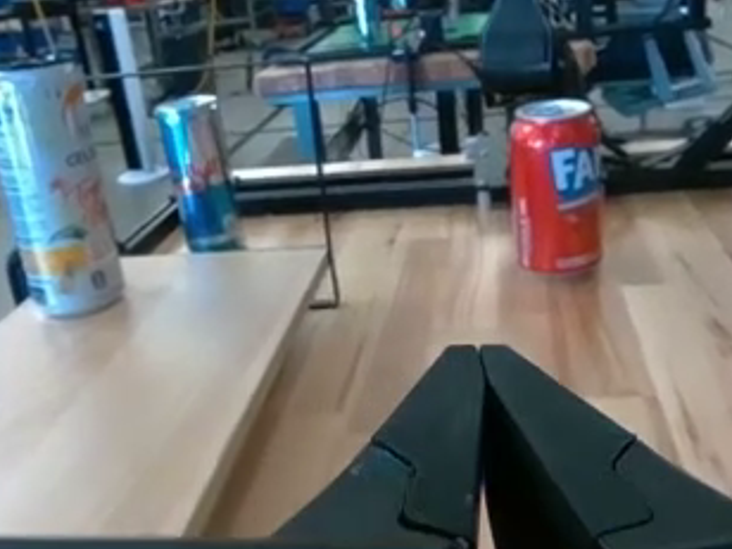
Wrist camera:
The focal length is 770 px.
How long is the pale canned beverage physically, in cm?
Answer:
15.3
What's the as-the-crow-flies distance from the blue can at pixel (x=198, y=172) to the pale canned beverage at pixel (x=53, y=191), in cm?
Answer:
21.9
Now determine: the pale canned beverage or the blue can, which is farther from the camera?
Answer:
blue can
